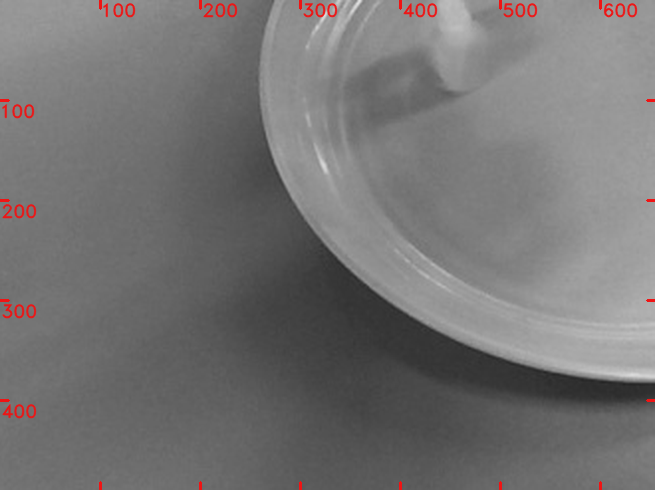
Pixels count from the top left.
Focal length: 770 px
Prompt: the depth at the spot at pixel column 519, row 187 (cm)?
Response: 21.5

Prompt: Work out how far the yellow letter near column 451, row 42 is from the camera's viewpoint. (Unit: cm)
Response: 23.2

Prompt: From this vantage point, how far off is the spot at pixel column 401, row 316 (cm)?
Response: 20.9

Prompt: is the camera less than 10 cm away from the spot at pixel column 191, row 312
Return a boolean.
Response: False

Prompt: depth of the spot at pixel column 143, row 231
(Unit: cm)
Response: 23.6

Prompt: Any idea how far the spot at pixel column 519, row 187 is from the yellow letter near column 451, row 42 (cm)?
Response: 5.1

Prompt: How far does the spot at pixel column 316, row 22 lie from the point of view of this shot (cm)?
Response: 23.9

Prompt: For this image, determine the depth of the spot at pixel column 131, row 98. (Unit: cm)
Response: 26.0

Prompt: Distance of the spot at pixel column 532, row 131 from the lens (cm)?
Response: 22.2

